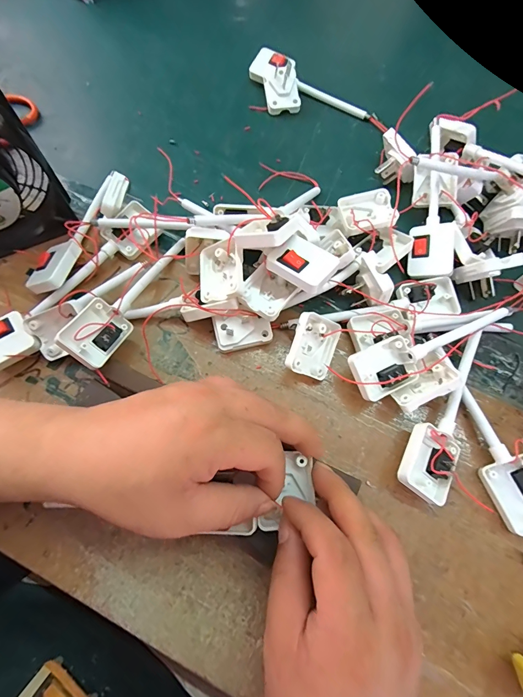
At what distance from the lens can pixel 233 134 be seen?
397mm

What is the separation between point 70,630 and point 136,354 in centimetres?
20.3

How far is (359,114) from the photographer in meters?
0.400

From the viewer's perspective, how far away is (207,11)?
0.478 m

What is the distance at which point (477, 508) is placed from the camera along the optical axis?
252mm

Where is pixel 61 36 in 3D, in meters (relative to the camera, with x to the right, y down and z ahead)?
(-0.272, -0.425, 0.465)

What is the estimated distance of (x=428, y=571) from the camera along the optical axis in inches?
9.32

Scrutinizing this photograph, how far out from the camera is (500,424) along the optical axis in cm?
27.2

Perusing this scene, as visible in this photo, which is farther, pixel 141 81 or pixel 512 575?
pixel 141 81

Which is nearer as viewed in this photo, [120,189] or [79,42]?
[120,189]

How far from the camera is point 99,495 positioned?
0.544ft

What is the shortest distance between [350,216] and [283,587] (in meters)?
0.292

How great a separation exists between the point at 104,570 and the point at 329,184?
0.399 metres

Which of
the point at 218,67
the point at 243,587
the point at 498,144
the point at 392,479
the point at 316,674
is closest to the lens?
the point at 316,674

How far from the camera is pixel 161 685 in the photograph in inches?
10.02

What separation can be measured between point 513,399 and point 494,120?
31.5 centimetres

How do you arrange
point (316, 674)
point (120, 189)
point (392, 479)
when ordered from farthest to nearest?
point (120, 189) → point (392, 479) → point (316, 674)

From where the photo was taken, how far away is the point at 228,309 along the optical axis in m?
0.271

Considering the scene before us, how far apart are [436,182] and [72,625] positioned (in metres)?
0.473

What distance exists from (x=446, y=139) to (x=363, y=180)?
91mm

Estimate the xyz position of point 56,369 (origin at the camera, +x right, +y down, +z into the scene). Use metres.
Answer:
(-0.170, 0.018, 0.283)

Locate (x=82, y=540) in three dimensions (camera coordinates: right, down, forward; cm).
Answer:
(-12.5, 13.4, 23.9)

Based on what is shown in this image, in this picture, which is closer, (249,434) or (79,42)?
(249,434)
